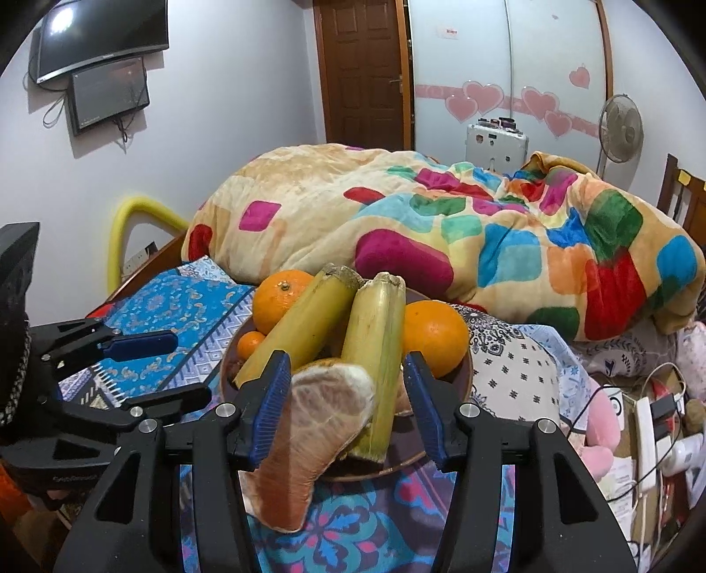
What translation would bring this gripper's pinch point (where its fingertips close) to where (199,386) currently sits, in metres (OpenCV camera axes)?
(-0.083, 0.016, 0.002)

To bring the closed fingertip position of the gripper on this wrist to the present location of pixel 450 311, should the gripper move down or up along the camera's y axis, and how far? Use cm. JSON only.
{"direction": "up", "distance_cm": 2.3}

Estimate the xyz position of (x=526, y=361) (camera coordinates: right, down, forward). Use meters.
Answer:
(0.156, 0.059, 0.192)

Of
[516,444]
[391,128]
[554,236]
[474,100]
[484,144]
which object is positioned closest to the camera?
[516,444]

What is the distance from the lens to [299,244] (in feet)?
1.609

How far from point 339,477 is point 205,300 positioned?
0.864ft

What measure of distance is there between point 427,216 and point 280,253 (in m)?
0.297

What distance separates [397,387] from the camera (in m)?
0.147

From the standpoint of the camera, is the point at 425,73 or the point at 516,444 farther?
the point at 425,73

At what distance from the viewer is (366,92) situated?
2031 mm

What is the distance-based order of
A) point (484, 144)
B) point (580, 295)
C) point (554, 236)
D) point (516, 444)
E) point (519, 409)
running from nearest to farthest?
point (516, 444)
point (519, 409)
point (580, 295)
point (554, 236)
point (484, 144)

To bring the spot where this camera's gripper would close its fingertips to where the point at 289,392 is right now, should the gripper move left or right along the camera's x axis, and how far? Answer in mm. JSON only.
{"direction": "left", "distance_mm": 27}

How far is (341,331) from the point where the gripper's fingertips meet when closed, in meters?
0.054

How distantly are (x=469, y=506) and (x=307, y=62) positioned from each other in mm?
2990

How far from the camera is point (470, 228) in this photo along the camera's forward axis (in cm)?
44.1

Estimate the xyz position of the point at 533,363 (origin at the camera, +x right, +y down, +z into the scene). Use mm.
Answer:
(163, 62, 190)

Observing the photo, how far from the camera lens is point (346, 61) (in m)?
1.874

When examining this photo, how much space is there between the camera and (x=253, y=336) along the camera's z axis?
20.1 centimetres

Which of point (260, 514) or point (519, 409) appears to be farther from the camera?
point (519, 409)

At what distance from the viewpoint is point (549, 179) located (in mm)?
598

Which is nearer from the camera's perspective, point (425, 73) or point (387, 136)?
point (425, 73)

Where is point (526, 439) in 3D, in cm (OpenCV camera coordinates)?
(5.6, 4.6, 6.2)

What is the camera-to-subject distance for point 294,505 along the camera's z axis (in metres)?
0.105

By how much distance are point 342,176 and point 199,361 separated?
652 mm

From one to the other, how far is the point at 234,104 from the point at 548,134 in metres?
2.119

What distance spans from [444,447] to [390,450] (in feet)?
0.317

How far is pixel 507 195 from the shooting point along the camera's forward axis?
725 mm
